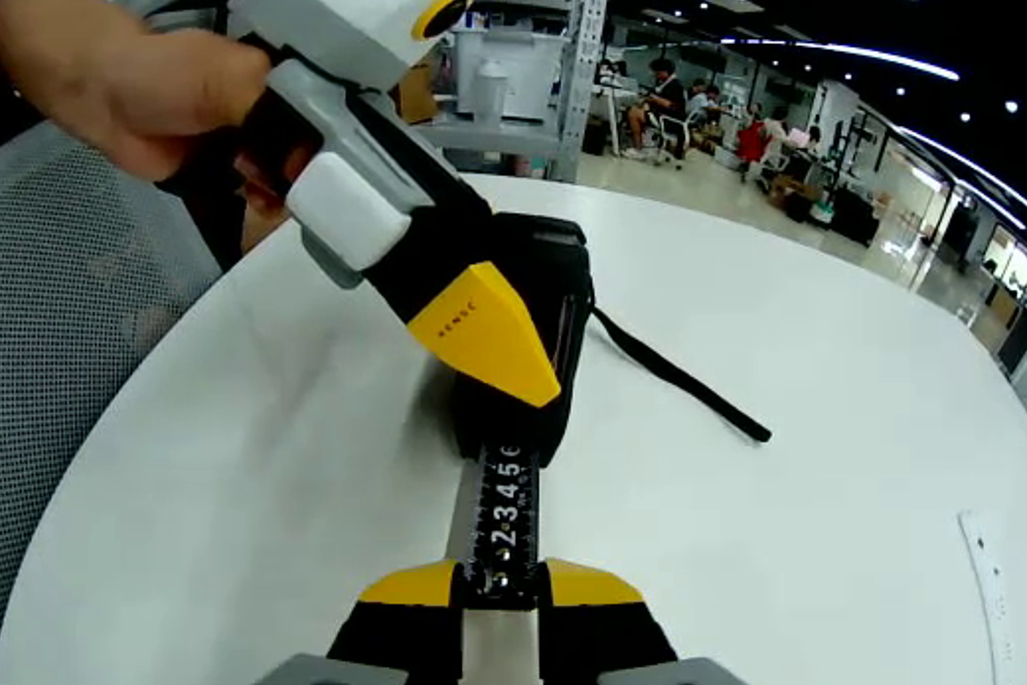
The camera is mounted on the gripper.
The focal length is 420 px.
From the image, the width of the tape measure seen at [502, 567] is estimated at 2.0 cm.
